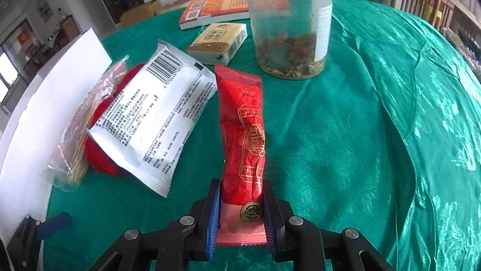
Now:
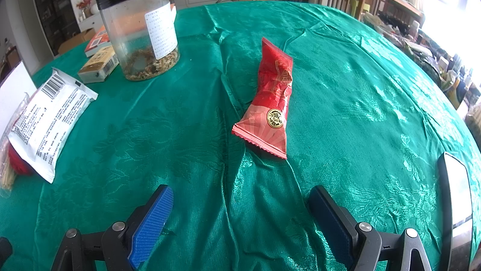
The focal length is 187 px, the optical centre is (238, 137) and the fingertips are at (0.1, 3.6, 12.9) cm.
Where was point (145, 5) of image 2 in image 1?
out of view
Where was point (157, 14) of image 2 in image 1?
[328, 12]
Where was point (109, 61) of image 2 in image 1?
[233, 43]
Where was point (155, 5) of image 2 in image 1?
[327, 1]
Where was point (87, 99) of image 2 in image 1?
[214, 90]
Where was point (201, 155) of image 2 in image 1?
[380, 193]
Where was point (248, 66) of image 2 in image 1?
[395, 92]
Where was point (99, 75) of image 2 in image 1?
[223, 58]
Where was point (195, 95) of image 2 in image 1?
[363, 118]
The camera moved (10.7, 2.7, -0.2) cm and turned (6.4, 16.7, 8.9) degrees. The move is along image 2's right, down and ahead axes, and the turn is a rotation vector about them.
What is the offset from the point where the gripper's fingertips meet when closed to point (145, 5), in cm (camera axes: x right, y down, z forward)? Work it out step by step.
In image 1: out of view, so can't triangulate
Depth by eye ≈ 13.8 cm
Right of the camera ≈ -9.5 cm
Down from the camera ≈ -13.4 cm
From the fingertips = (right, down, depth) - fingertips = (-9.5, -13.4, 13.8) - (0.1, 3.6, 12.9) = (-9.6, -17.0, 0.9) cm
Between the fingers? no
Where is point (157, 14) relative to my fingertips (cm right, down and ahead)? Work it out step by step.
In image 1: (328, 12)
Lens distortion: too large to triangulate
Depth by eye ≈ 15.4 cm
Right of the camera ≈ -8.7 cm
Down from the camera ≈ -13.0 cm
From the fingertips = (right, down, depth) - fingertips = (-8.7, -13.0, 15.4) - (0.1, 3.6, 12.9) = (-8.8, -16.6, 2.5) cm
Between the fingers? no
